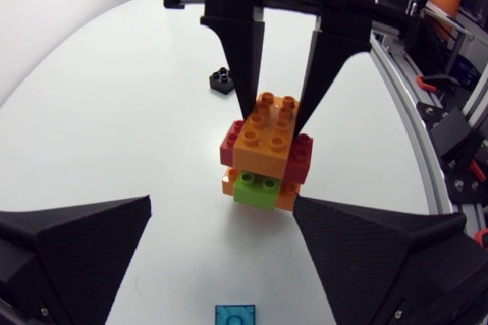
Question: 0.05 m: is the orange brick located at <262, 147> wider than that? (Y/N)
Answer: N

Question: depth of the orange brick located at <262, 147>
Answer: about 0.130 m

